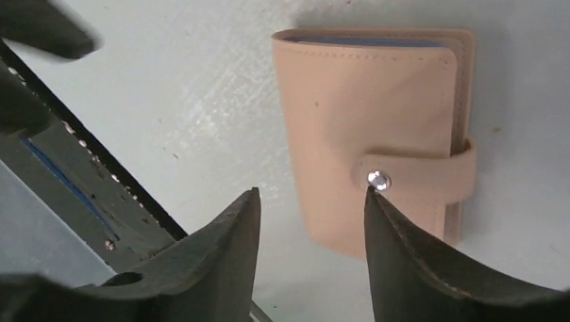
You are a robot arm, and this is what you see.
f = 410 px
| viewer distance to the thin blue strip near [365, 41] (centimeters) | 14.6 |
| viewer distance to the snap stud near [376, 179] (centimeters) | 16.0 |
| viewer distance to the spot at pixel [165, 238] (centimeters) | 31.8 |
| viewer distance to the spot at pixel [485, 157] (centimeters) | 16.1 |
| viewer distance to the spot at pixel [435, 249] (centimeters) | 8.9 |
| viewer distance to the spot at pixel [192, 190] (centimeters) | 27.2 |
